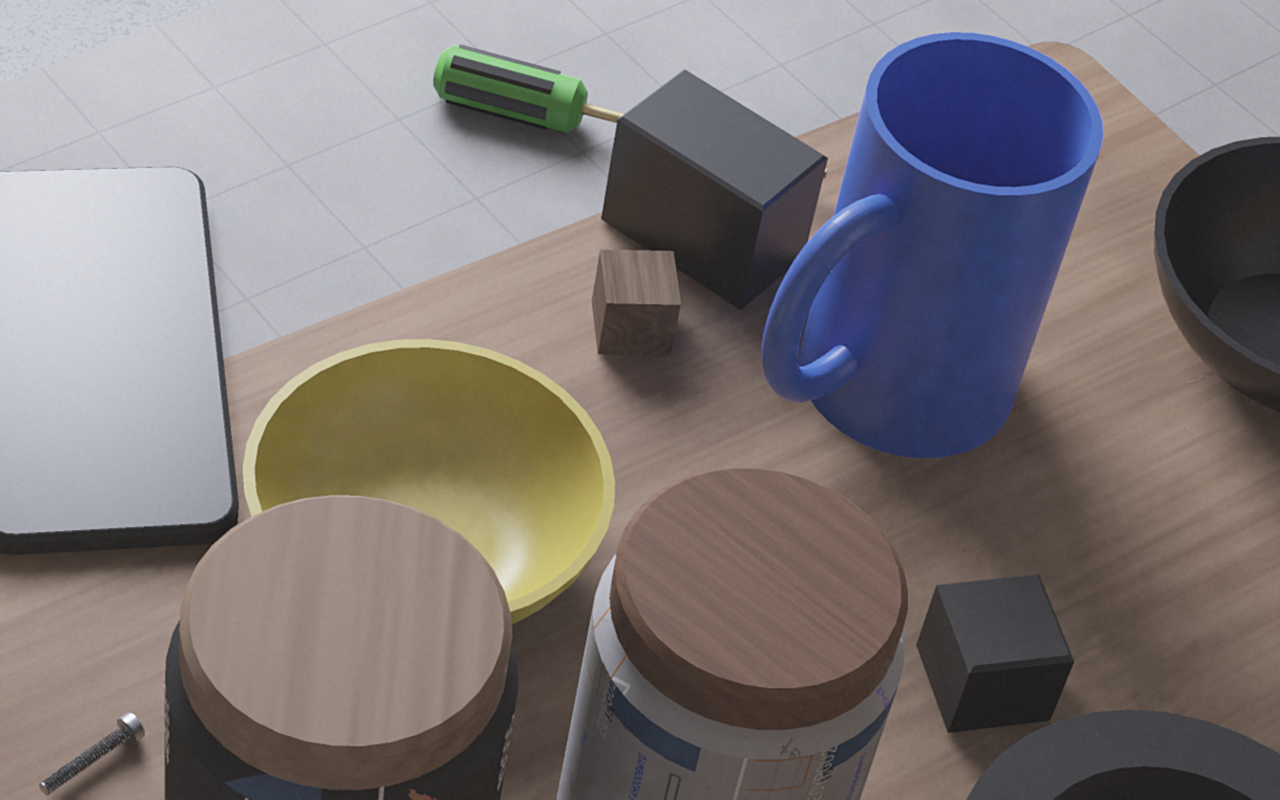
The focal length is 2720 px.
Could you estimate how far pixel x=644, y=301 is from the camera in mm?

792

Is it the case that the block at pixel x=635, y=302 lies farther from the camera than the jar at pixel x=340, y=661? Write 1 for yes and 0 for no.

1

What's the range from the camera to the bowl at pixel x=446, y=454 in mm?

764

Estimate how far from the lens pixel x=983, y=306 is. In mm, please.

749

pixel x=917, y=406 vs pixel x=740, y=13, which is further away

pixel x=740, y=13

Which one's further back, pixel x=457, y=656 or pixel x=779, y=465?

pixel x=779, y=465

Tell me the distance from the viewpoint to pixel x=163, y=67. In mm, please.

866

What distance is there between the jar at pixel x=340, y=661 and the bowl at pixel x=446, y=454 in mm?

197

